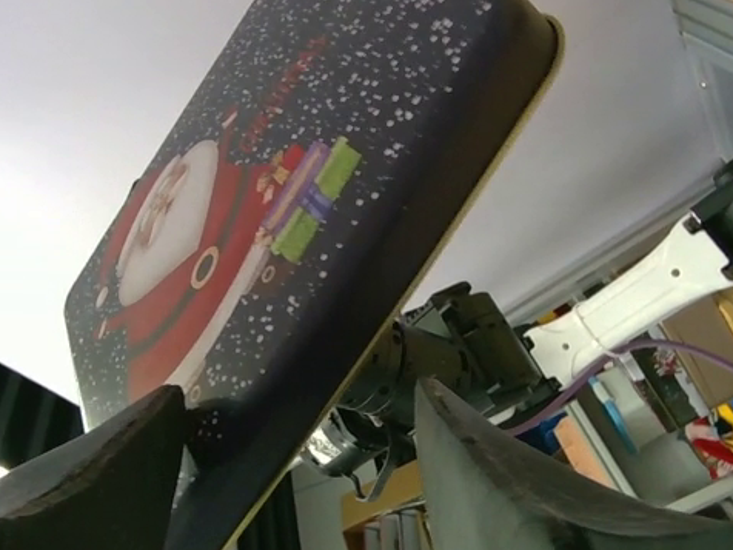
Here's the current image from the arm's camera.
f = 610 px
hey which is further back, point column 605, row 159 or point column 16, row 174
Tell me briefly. The farther one is point column 605, row 159.
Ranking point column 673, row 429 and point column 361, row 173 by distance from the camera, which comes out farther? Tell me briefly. Point column 673, row 429 is the farther one.
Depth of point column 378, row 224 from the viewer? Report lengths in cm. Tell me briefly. It's about 12.4 cm away.
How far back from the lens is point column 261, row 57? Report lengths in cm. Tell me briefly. 20.0 cm from the camera.
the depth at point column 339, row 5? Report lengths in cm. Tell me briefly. I'd say 17.2 cm.
